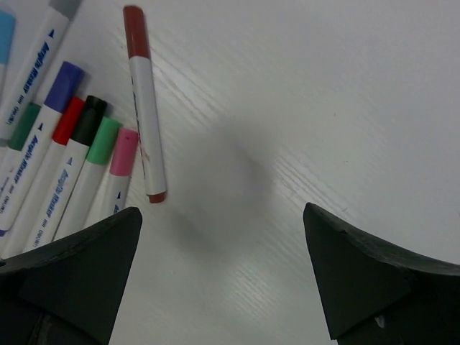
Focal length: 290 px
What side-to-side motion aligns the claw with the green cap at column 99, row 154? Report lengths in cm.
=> left: 7.9 cm
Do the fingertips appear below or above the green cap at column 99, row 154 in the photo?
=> below
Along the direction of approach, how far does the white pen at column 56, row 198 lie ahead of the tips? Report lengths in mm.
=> around 24 mm
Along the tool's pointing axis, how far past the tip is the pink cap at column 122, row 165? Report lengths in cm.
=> around 4.2 cm
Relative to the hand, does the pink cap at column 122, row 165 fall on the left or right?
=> left
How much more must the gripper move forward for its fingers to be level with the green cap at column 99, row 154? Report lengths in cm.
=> around 4.5 cm
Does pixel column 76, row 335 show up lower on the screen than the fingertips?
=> yes
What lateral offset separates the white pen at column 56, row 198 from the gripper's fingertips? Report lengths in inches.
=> left: 4.2 in
